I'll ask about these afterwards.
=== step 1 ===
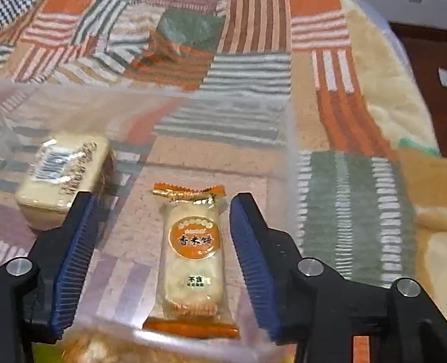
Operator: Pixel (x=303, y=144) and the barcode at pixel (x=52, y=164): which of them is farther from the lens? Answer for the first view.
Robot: That's pixel (x=303, y=144).
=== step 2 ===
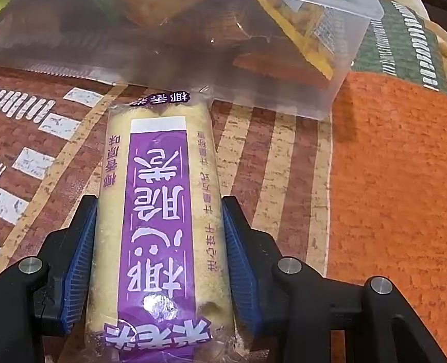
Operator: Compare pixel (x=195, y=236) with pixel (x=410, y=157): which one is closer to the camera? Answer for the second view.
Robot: Pixel (x=195, y=236) is nearer the lens.
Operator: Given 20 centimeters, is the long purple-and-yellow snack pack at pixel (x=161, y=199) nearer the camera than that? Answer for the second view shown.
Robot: Yes.
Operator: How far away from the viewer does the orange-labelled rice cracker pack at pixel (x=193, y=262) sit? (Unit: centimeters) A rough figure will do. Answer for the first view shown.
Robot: 20 centimeters from the camera.
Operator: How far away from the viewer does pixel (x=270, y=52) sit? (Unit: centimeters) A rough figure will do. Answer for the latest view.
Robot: Close to 13 centimeters.
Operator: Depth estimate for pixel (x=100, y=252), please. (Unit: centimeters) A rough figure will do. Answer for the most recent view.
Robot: It's 9 centimeters away.
